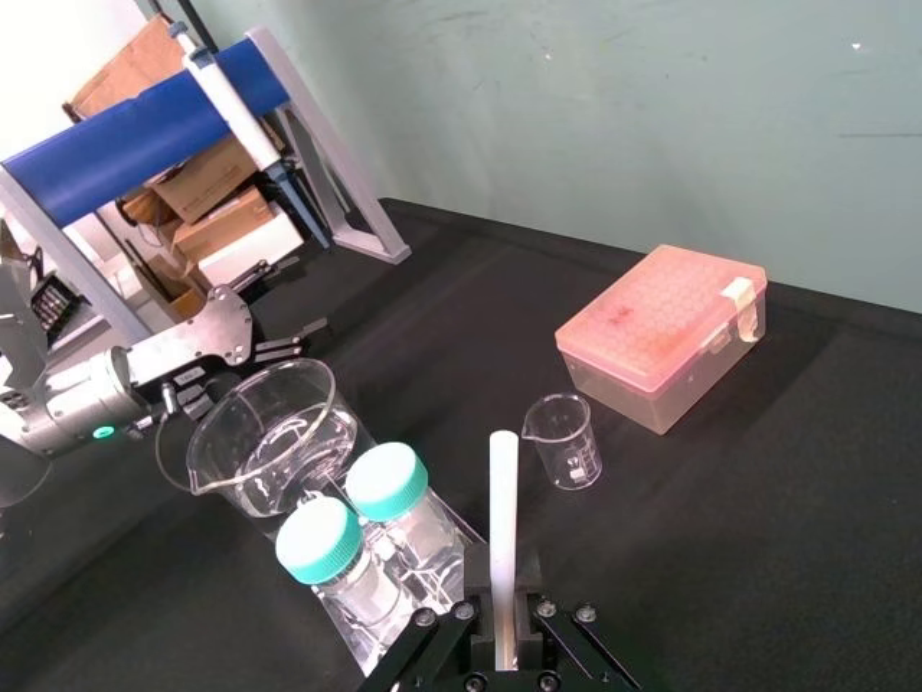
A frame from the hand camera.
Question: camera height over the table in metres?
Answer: 0.292 m

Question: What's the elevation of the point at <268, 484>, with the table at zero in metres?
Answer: 0.106 m

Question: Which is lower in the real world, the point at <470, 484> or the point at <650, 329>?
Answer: the point at <470, 484>

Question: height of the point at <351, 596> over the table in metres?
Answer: 0.092 m

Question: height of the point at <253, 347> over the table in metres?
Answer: 0.105 m

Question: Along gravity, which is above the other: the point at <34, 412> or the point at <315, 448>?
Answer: the point at <34, 412>

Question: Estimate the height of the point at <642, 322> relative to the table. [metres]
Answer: 0.053 m

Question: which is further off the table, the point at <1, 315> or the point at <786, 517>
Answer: the point at <1, 315>

